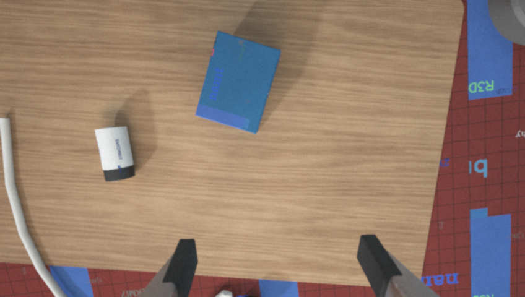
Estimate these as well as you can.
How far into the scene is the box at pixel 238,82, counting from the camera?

191 millimetres

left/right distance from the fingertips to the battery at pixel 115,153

left: 142 millimetres

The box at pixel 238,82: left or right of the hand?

left

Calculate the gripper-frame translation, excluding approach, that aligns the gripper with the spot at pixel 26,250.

left: 266 millimetres, down: 106 millimetres

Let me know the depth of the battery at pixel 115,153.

214 millimetres

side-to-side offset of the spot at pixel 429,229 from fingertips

right: 175 millimetres

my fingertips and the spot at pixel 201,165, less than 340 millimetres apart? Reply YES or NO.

YES

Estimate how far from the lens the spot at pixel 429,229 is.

247 millimetres

